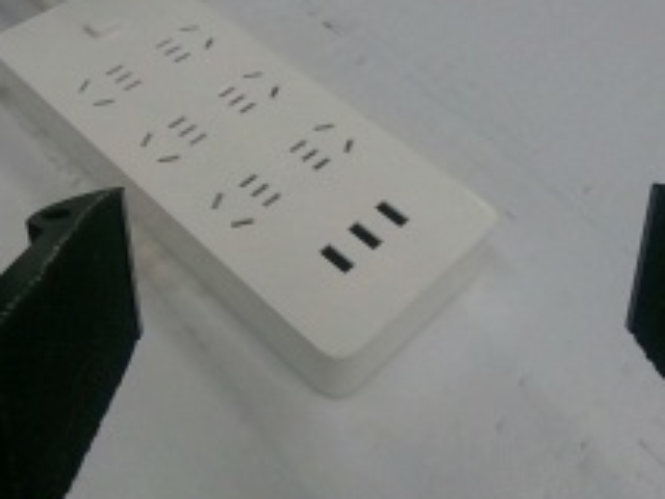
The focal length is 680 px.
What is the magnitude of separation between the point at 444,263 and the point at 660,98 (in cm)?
17.3

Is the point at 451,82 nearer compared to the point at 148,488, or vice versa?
the point at 148,488

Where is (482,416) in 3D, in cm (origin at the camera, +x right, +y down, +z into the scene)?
(5.0, 5.6, 22.8)

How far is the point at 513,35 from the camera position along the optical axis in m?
0.351

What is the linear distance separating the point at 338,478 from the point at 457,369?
0.188 feet

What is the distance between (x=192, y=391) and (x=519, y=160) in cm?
17.1

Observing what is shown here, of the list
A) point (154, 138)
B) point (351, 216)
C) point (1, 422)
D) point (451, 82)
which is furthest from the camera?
point (451, 82)

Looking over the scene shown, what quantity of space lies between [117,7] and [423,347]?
20.3 centimetres

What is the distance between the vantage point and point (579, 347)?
24.4cm

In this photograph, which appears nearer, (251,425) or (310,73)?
(251,425)

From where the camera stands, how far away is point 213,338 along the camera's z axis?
241mm

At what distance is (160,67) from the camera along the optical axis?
0.284 metres

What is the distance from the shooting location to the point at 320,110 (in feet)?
0.886

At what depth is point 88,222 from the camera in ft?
0.319

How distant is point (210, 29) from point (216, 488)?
19.4 cm

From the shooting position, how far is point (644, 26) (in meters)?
0.359

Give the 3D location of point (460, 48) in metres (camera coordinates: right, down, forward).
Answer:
(0.064, -0.101, 0.344)

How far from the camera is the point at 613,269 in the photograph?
0.265 metres

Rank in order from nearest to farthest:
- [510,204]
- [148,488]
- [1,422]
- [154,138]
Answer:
[1,422]
[148,488]
[154,138]
[510,204]

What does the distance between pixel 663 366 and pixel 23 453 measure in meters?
0.092

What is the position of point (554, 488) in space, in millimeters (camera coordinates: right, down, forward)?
(71, 76, 214)

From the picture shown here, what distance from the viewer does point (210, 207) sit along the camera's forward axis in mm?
239

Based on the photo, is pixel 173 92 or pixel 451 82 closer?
pixel 173 92
